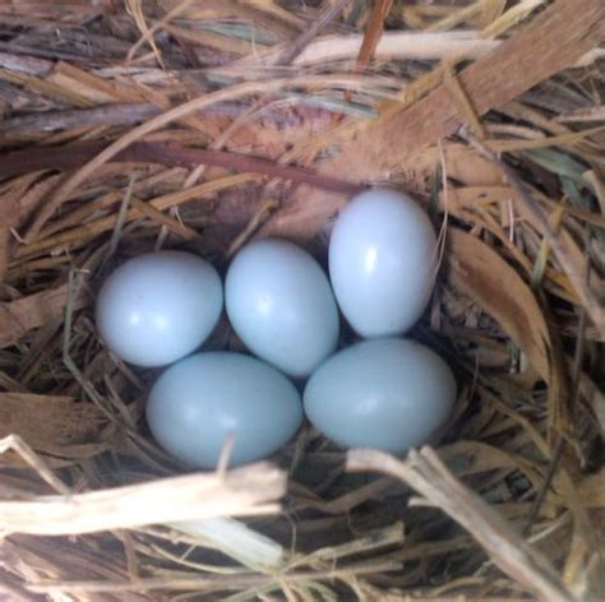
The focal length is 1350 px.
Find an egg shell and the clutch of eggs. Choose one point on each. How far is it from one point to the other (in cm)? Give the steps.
Egg shell: at (222, 408), depth ≈ 24.3 cm
Clutch of eggs: at (287, 338), depth ≈ 24.9 cm
Offset in the image plane ≈ 1.7 cm
Depth offset = 24.9 - 24.3 = 0.6 cm
Straight-line distance = √(offset in the image plane² + depth offset²) = √(1.7² + 0.6²) = 1.8 cm
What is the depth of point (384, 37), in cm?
22.9
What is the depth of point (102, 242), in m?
0.260
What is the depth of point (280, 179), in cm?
25.6
